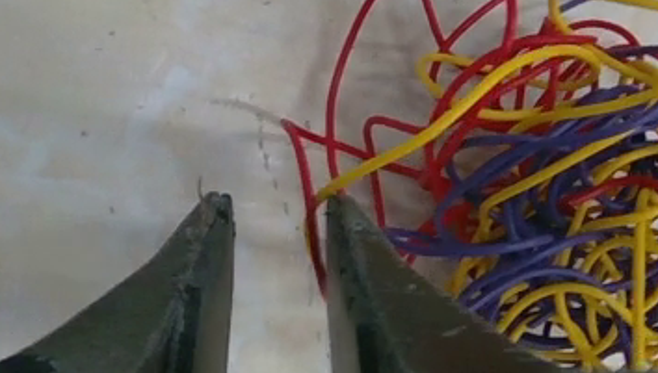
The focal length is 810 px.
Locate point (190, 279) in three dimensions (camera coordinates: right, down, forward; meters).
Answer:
(-0.018, 0.012, 0.103)

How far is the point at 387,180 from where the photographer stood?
0.199 m

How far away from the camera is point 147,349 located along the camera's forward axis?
79mm

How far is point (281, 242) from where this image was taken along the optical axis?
19.4 centimetres

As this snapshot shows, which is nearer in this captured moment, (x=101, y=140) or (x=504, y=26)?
(x=101, y=140)

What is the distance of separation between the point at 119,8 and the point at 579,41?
3.94 inches

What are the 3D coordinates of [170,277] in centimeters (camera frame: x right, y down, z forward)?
(-2.1, 1.2, 10.4)

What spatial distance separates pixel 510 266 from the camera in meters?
0.176

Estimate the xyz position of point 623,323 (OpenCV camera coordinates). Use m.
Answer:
(0.065, 0.030, 0.184)

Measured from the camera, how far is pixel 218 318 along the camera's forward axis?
14.1cm

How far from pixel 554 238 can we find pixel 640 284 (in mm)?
20

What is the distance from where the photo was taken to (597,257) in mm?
180

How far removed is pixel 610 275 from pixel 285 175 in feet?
0.249

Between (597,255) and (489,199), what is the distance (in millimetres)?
26

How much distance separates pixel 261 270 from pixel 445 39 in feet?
0.235

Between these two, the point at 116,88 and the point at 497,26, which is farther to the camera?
the point at 497,26

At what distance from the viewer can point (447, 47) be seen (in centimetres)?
19.8

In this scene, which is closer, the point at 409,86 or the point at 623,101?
the point at 623,101

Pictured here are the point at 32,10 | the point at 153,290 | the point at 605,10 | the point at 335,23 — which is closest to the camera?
the point at 153,290

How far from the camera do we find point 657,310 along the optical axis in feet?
0.628

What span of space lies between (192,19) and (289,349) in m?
0.084

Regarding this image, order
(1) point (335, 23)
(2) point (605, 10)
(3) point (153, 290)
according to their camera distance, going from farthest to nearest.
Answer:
1. (2) point (605, 10)
2. (1) point (335, 23)
3. (3) point (153, 290)

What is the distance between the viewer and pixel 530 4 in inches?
8.04
